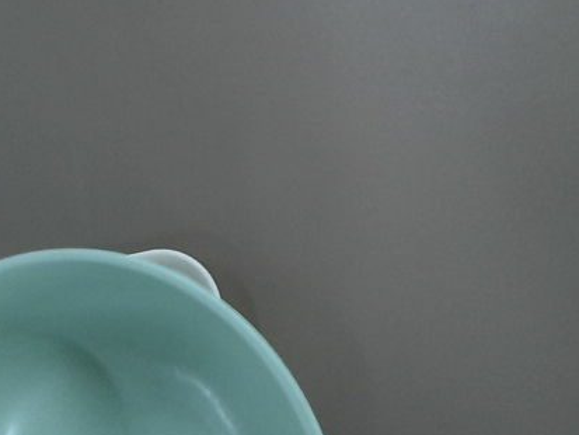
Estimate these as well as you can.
Q1. From the camera, how far is the spot at pixel column 283, row 195? Roughly is fine.
A1. 15 inches.

Q2. Please tell me whether the spot at pixel column 103, row 65 or the spot at pixel column 35, row 323 is farther from the camera.
A2. The spot at pixel column 103, row 65.

Q3. What's the spatial distance between the spot at pixel column 20, row 138 and the spot at pixel column 267, row 122? Roughly is fine.
A3. 6 inches.

Q4. Determine the distance from the spot at pixel column 103, row 65 to the spot at pixel column 428, row 65. Roughly is fine.
A4. 8 inches.

